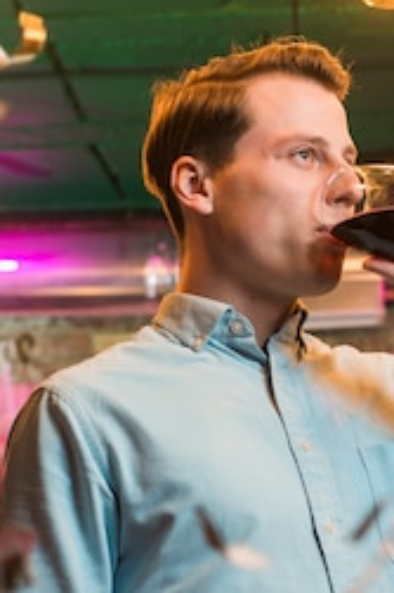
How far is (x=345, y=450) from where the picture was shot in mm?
1715

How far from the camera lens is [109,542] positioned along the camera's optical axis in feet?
5.37

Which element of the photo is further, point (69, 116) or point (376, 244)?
point (69, 116)

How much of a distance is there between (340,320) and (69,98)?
1.42 meters

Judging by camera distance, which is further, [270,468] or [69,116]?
[69,116]

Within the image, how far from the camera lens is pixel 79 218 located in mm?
6162

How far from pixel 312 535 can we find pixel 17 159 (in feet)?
13.5

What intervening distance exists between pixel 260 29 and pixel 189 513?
317cm

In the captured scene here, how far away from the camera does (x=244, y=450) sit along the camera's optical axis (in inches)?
65.6

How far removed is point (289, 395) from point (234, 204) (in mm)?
221

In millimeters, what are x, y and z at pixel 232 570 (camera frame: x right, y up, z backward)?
(33, -258, -1586)

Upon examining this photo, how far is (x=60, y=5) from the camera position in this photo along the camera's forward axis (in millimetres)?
4466

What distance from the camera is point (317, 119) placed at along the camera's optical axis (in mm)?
1830

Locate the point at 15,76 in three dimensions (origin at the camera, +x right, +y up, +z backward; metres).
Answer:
(-0.52, 0.63, -4.91)

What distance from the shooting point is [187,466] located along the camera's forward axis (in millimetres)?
1634

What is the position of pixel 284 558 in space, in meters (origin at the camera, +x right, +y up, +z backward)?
(0.08, -0.25, -1.60)

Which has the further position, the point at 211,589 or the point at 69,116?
the point at 69,116

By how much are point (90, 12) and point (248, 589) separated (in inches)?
122

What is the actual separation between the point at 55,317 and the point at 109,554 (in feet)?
16.2

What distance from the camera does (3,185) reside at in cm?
595

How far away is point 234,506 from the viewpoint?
162cm
